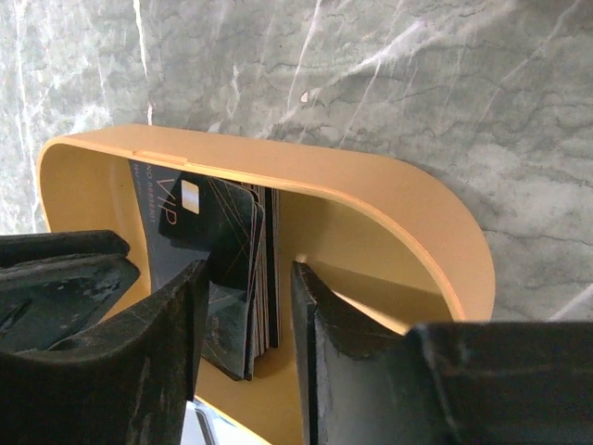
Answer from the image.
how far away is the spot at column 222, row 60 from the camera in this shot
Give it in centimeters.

14.8

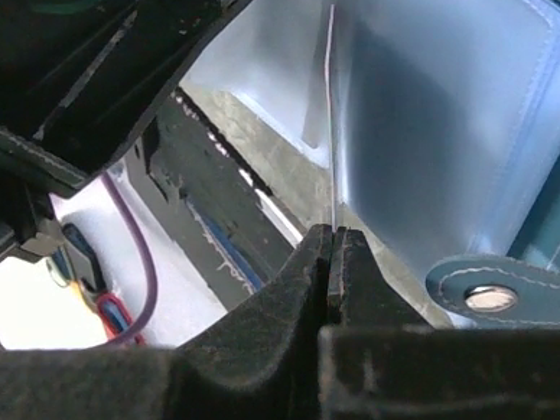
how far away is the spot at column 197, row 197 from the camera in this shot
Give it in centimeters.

34.9

